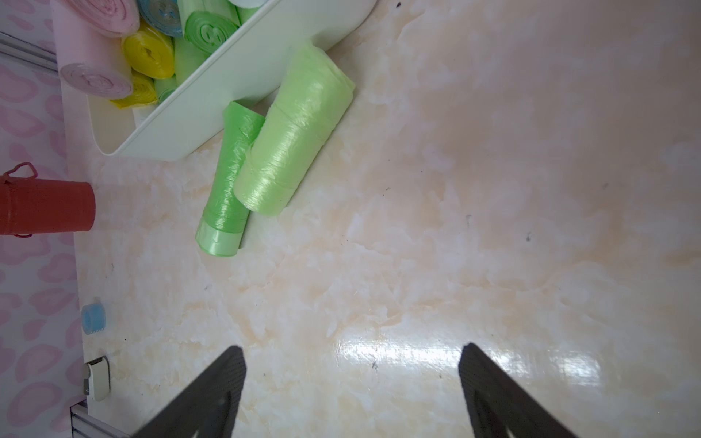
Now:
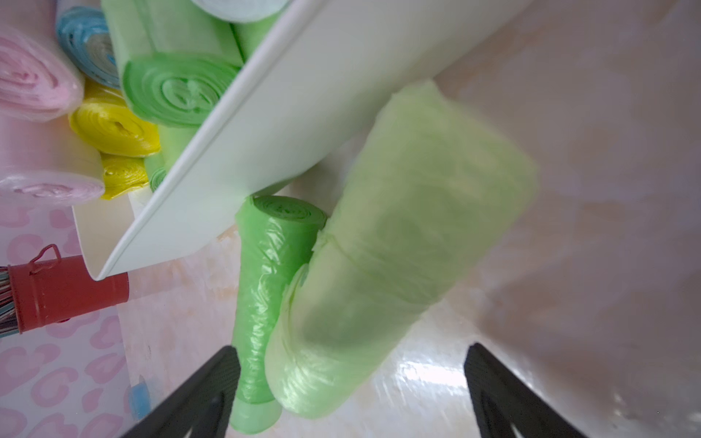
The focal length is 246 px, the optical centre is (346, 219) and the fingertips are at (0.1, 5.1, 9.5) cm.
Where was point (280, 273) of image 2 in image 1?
[246, 142]
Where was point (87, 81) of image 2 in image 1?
[141, 20]
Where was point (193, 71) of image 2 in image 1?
[217, 23]
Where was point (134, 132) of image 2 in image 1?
[156, 60]
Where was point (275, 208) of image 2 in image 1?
[247, 107]
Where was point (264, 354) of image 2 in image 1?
[233, 189]
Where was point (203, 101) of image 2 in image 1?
[217, 39]
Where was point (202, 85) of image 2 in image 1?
[219, 31]
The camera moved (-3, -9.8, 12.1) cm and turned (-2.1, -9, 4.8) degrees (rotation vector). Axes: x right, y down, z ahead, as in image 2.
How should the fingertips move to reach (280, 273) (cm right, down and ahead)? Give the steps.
Match in image 1: (246, 142)
Lens distortion: small, but non-square pixels can throw off triangulation
Estimated depth ≈ 12.3 cm
Right of the camera ≈ -3.3 cm
Down from the camera ≈ 2.5 cm
Offset = (right, down, depth) - fingertips = (-3.3, 2.5, 12.3) - (0.1, 5.1, 9.5) = (-3.4, -2.6, 2.8) cm
Would closing now pinch that exact spot? no
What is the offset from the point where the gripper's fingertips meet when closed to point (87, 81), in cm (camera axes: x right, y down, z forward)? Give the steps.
Match in image 1: (141, 20)
Lens distortion: small
With the camera's turn undone = (141, 20) rotated by (2.1, 9, -4.8) degrees = (181, 43)
Parallax in x = 181 - 87 = 94 px
Pixels from centre = 181 - 346 = -165 px
Depth = (focal length · move right - pixels from centre · move ahead) / parallax = (246 · (-3) - (-165) · 12.1) / 94 = (-738 - (-1996.5)) / 94 = 1258.5 / 94 = 13.4 cm
Right of the camera ≈ -14.2 cm
Down from the camera ≈ -7.1 cm
Offset = (right, down, depth) - fingertips = (-14.2, -7.1, 13.4) - (0.1, 5.1, 9.5) = (-14.3, -12.2, 3.9) cm
Would closing now pinch that exact spot? no
